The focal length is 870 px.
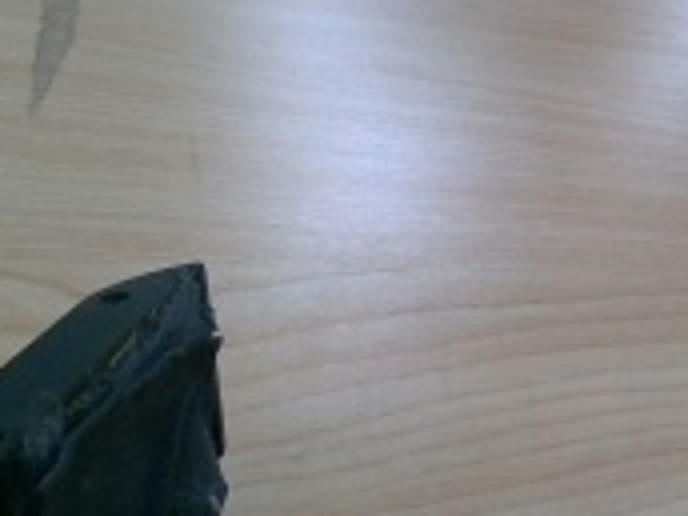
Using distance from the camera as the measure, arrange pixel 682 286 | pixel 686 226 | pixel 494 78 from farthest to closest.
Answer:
pixel 494 78, pixel 686 226, pixel 682 286

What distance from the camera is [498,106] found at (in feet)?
0.88

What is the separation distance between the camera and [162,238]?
7.53 inches

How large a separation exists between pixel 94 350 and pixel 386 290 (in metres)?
0.12

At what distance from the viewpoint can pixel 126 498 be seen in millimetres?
78

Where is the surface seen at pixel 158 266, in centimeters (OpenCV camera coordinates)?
(-3.6, 0.2, 18.5)

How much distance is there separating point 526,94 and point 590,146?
3.0 centimetres

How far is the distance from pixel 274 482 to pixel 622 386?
3.08 inches

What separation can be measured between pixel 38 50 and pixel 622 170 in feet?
0.53

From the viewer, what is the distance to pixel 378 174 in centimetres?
22.5

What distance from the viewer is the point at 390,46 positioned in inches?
11.12

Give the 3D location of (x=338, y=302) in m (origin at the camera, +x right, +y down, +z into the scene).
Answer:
(-0.001, 0.009, 0.185)

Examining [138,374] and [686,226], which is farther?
[686,226]

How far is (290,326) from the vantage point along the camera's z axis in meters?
0.18

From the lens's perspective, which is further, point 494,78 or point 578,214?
point 494,78

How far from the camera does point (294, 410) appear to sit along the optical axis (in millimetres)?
161

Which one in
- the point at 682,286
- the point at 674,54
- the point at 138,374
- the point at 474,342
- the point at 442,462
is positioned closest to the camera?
the point at 138,374

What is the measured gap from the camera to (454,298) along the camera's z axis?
7.58 inches

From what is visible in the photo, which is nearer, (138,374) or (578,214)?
(138,374)

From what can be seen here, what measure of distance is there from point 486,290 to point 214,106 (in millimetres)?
88

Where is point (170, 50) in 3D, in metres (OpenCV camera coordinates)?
(-0.046, -0.057, 0.252)

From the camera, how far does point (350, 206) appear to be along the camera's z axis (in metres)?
0.21

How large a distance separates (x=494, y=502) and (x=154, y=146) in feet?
0.39
